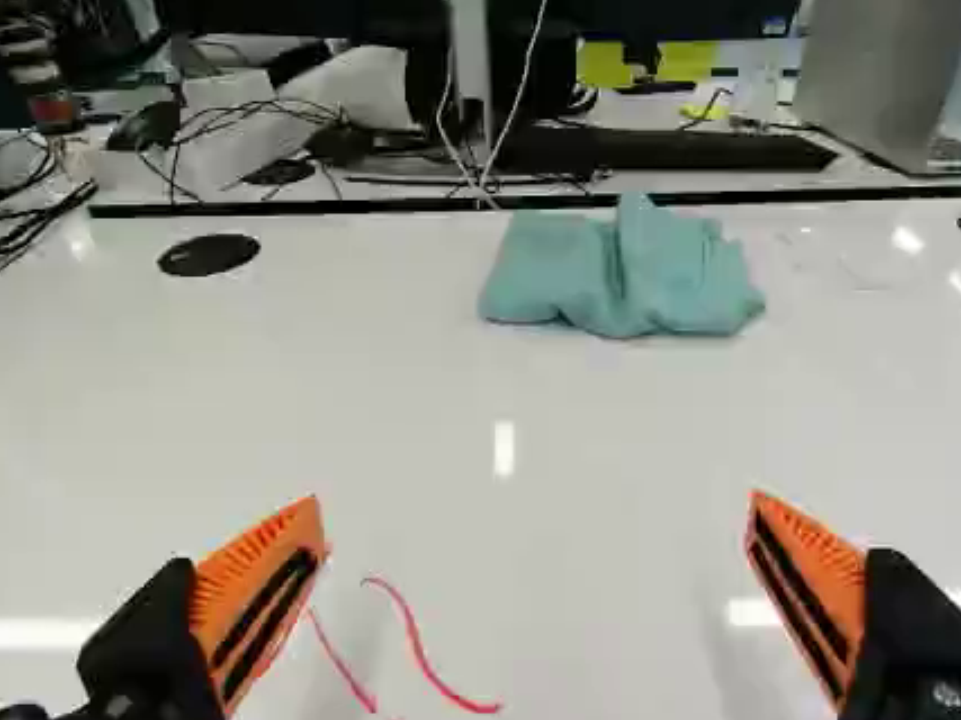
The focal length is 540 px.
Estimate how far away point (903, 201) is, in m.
0.640
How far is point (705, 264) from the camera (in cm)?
47.4
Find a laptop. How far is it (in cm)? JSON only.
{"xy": [896, 12], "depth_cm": 65.7}
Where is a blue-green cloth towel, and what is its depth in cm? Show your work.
Pixel: (644, 271)
Edge pixels: (496, 265), (743, 265)
Apparent span = 743 - 496 = 247 px
Actual span ≈ 22.1 cm
Distance from the camera = focal length * actual span / apparent span = 540 * 22.1 / 247 = 48.3 cm
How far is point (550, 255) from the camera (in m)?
0.473
